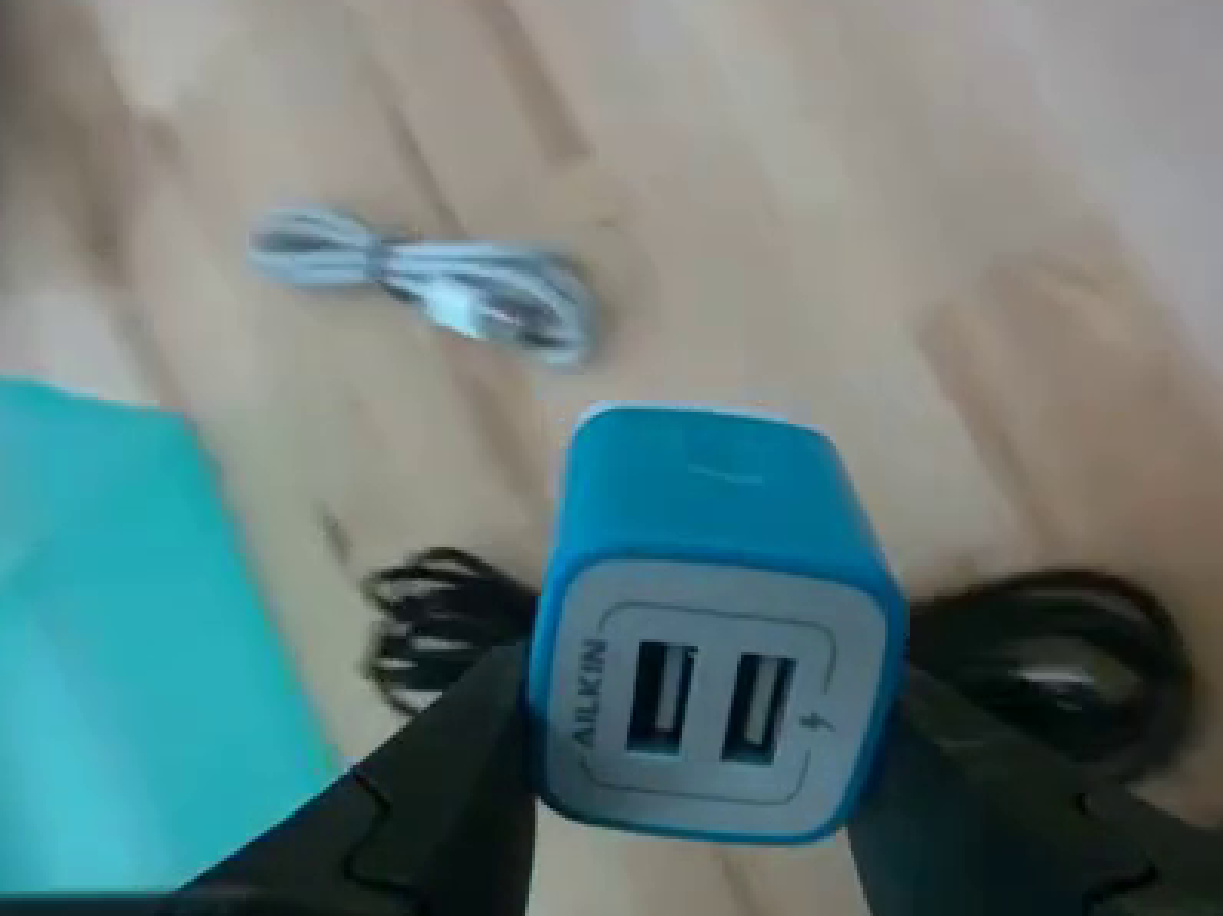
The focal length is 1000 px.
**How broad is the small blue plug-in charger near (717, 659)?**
3.3cm.

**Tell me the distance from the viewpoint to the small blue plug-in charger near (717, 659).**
9.1cm.

